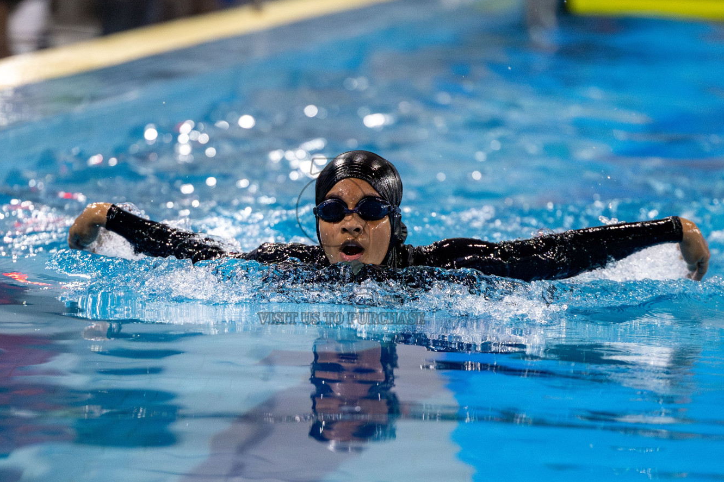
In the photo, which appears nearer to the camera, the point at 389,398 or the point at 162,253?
the point at 389,398

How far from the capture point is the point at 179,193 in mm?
10871

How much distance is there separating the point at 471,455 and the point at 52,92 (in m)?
8.45

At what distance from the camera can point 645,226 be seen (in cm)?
722

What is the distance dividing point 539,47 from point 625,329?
15.3 m

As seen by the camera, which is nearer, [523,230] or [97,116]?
[523,230]

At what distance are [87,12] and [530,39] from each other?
5693 mm

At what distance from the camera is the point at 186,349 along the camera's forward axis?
5705 millimetres

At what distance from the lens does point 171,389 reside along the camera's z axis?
16.9 feet

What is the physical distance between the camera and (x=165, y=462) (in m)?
4.40

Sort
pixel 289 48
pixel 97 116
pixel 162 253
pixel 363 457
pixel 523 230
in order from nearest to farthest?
pixel 363 457 → pixel 162 253 → pixel 523 230 → pixel 97 116 → pixel 289 48

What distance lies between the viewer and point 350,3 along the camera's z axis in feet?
77.1

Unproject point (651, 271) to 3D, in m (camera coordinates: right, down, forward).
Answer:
(1.26, 0.13, 7.86)

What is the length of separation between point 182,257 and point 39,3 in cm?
1376

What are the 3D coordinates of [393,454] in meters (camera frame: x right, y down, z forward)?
(0.08, 0.54, 4.53)

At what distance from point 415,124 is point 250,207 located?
14.6ft

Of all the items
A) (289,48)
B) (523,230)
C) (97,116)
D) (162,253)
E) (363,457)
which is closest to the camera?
(363,457)

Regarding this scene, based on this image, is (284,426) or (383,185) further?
(383,185)

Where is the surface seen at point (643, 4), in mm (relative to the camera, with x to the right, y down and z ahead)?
(4023, -3386, 25704)

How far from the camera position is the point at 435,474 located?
4.40 m

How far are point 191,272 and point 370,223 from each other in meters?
0.84

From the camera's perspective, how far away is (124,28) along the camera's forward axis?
17.9 meters

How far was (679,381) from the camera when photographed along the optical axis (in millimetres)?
5398
